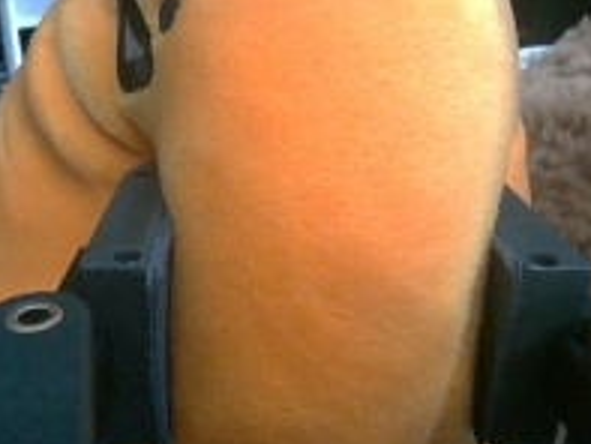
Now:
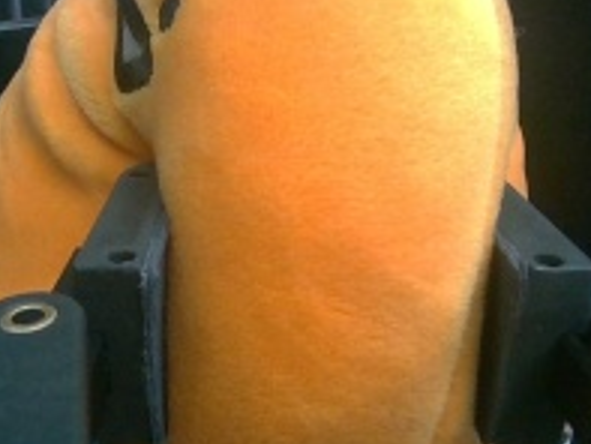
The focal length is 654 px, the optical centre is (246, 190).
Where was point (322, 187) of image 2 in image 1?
moved
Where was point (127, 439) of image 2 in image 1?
on the gripper
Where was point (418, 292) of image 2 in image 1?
moved
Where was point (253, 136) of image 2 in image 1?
moved
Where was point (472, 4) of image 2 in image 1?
moved
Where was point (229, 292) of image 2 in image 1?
moved
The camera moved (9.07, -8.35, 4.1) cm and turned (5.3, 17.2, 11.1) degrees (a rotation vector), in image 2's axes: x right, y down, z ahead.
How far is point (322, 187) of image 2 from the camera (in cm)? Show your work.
Same point in image 1: it moved, so can't triangulate
Estimated depth ≈ 7.8 cm
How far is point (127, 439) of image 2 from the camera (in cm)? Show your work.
Same point in image 1: it moves with the camera, so can't triangulate
Estimated depth ≈ 8.1 cm
